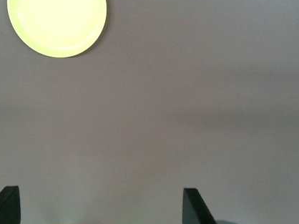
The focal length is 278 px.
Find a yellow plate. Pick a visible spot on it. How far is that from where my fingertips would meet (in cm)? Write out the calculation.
Where the fingertips would meet: pixel (104, 194), depth: about 16.4 cm
Yellow plate: pixel (57, 5), depth: about 52.4 cm
Forward = object depth - fingertip depth = 52.4 - 16.4 = 36.0 cm
Right of the fingertips: about -11.3 cm
Down from the fingertips: about -22.8 cm
Distance = sqrt(forward^2 + right^2 + down^2) = sqrt(36.0^2 + (-11.3)^2 + (-22.8)^2) = 44.1 cm
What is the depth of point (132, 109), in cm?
59.2
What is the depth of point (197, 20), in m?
0.53
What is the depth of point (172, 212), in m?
0.68
